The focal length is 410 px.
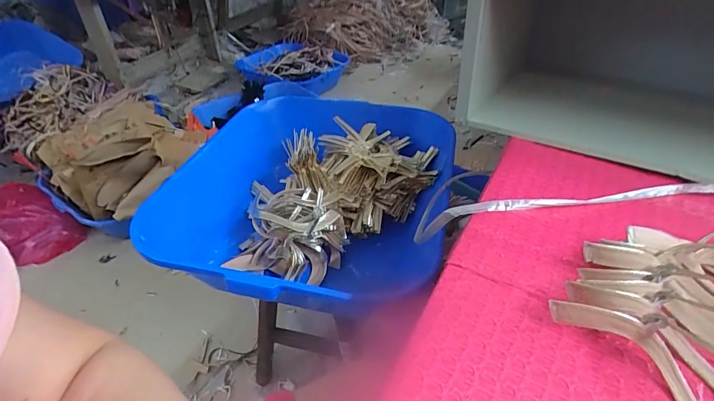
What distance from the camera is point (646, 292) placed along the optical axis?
1.109 ft

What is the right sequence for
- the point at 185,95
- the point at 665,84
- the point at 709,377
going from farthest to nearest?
the point at 185,95 > the point at 665,84 > the point at 709,377

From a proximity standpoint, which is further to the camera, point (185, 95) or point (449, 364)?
point (185, 95)

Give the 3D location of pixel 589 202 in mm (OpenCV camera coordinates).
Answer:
(280, 3, 493)

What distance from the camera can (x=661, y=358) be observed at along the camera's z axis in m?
0.313

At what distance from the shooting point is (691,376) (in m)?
0.318

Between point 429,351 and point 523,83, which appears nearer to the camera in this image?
point 429,351

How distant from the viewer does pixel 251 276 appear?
0.588 meters

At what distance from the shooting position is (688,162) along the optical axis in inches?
28.50

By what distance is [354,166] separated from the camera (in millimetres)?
875

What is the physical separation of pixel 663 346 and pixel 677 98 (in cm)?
54.0

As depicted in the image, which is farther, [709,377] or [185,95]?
[185,95]

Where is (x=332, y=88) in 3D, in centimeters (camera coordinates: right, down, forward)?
(-15.2, -69.7, 253.7)

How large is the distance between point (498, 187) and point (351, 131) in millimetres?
481

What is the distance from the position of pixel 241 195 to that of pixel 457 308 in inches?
27.21

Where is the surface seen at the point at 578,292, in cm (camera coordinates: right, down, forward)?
(18.8, 7.8, 34.8)

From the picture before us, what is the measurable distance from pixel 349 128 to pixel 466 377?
0.696 metres

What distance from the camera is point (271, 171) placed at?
39.32 inches

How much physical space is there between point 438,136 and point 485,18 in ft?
1.408

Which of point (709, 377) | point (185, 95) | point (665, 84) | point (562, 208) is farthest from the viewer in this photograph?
point (185, 95)

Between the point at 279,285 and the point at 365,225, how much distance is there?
0.327 m

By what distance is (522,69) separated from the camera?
2.457 ft

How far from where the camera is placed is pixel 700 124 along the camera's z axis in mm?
679
